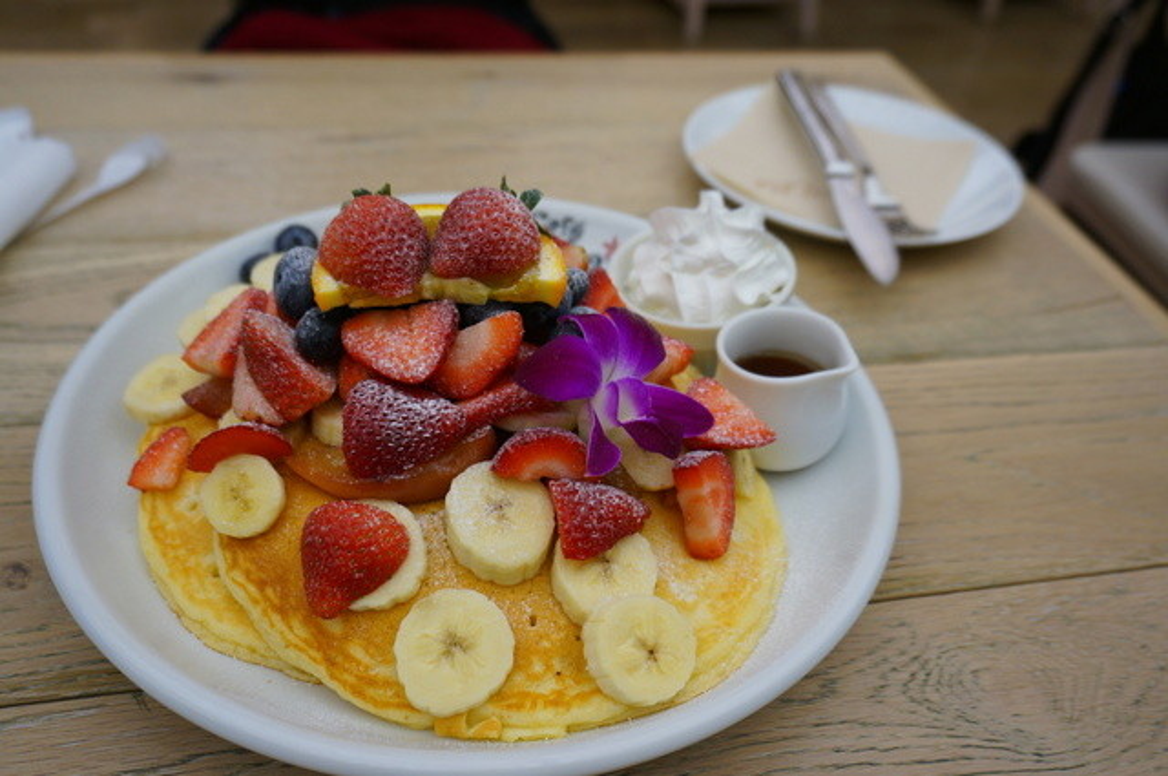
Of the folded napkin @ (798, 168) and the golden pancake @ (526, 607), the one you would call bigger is the golden pancake.
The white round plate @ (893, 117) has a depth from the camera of 71 centimeters.
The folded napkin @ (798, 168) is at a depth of 64 centimeters.
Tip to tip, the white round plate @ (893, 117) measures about 19 centimeters.
